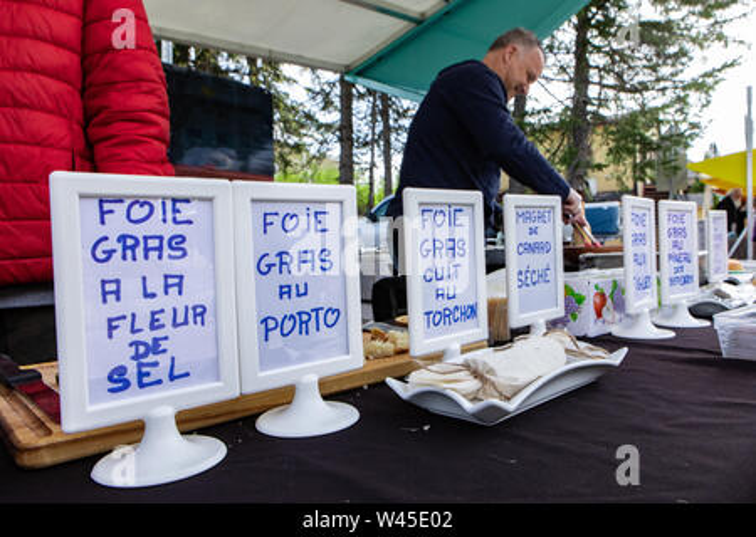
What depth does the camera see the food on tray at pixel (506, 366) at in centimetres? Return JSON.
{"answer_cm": 91.8}
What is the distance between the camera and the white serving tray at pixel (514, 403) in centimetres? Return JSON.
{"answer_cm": 85.2}
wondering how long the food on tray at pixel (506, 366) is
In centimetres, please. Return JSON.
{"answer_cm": 25.7}
